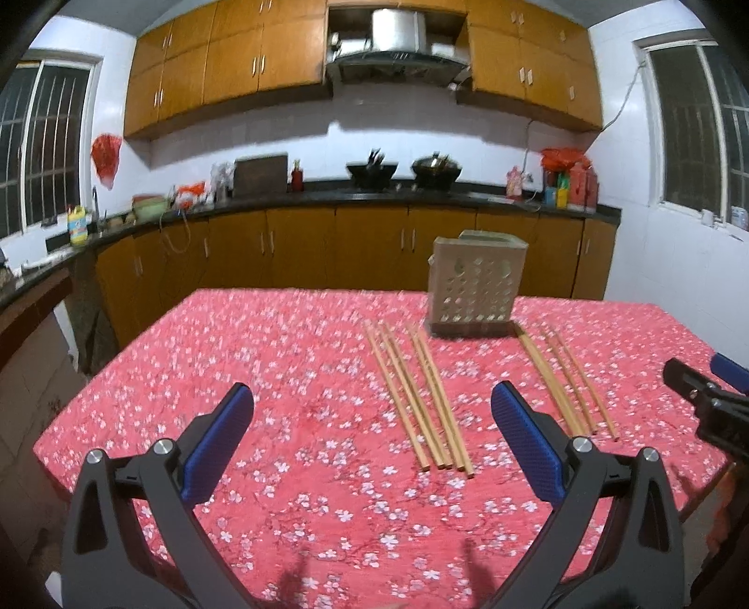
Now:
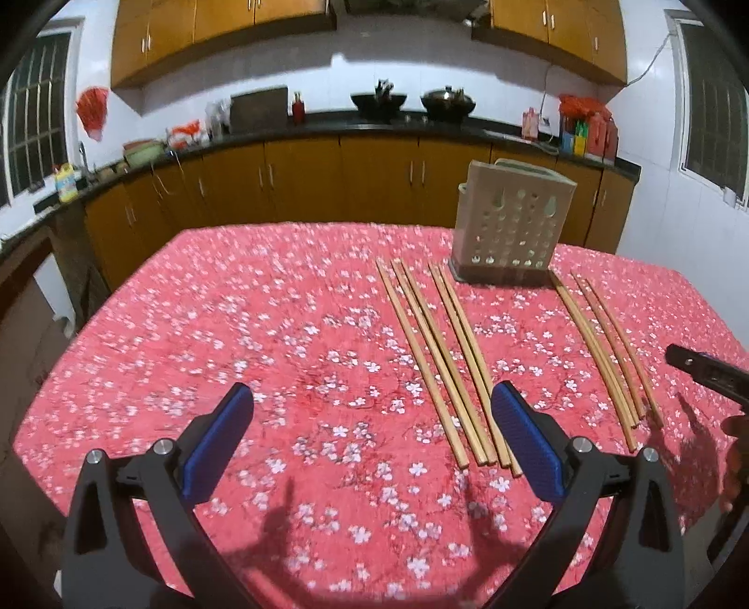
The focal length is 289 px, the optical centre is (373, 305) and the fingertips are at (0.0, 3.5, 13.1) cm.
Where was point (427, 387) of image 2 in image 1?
[399, 415]
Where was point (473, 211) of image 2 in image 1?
[439, 278]
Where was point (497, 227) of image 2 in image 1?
[460, 290]
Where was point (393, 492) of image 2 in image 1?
[371, 485]
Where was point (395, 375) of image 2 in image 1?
[375, 406]
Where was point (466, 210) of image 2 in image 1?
[434, 278]
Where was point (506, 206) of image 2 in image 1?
[466, 272]
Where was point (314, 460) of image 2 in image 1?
[311, 463]
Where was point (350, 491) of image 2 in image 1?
[337, 484]
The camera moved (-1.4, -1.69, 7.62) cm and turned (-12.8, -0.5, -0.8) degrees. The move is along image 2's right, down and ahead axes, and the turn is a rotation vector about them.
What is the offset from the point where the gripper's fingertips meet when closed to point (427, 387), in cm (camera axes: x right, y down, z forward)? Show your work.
Same point in image 1: (399, 415)
Lens distortion: too large to triangulate
Estimated depth ≈ 21.3 cm
Right of the camera ≈ 4.1 cm
Down from the camera ≈ 6.3 cm
From the fingertips = (right, down, depth) - fingertips = (4.1, 6.3, 21.3) - (0.0, 3.5, 13.1) = (4.1, 2.8, 8.2) cm
Between the fingers? no
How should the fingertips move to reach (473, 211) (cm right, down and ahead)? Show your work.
Same point in image 1: (439, 278)
Lens distortion: too large to triangulate
Estimated depth ≈ 27.9 cm
Right of the camera ≈ 10.5 cm
Down from the camera ≈ -9.9 cm
From the fingertips = (right, down, depth) - fingertips = (10.5, -9.9, 27.9) - (0.0, 3.5, 13.1) = (10.5, -13.4, 14.8) cm
Between the fingers? no
